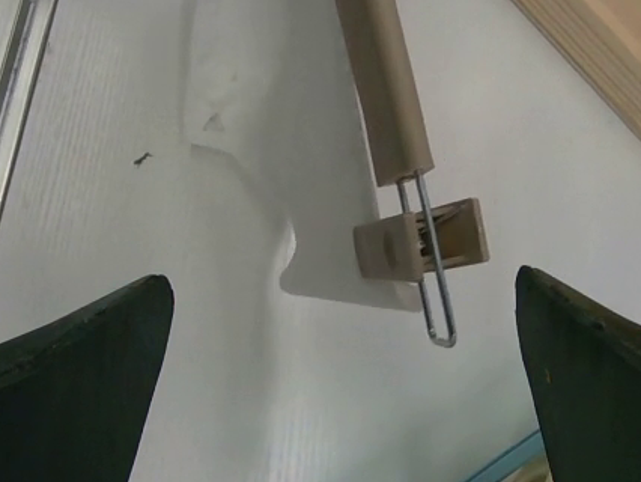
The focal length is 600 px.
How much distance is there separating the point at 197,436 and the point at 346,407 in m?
0.091

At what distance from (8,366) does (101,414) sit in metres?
0.026

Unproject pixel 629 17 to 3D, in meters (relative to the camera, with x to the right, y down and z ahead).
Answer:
(0.262, -0.189, 0.474)

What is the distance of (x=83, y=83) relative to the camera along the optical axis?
38.4cm

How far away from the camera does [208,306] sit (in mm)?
374

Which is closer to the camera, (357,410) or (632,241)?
(357,410)

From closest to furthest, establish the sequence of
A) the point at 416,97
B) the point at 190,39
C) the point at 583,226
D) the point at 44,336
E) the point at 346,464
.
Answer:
1. the point at 44,336
2. the point at 416,97
3. the point at 346,464
4. the point at 190,39
5. the point at 583,226

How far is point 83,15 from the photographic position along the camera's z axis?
0.392 m

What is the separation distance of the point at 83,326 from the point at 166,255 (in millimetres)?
269

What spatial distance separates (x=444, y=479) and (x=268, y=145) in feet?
0.803

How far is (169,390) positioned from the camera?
14.21 inches

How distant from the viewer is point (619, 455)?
8.8 cm

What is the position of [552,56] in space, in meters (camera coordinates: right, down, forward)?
(0.187, -0.148, 0.459)

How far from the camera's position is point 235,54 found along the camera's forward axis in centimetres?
40.7

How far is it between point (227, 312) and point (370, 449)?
0.123 metres

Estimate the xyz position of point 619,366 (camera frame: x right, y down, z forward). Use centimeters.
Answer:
(4.4, 1.9, 8.6)

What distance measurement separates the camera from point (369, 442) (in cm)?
37.7

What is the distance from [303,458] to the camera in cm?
36.8

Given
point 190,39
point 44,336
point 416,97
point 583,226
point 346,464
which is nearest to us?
point 44,336

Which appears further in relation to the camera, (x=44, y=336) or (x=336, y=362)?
(x=336, y=362)

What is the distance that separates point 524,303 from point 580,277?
322mm

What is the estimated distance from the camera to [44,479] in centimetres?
9.6

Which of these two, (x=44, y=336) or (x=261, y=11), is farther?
(x=261, y=11)
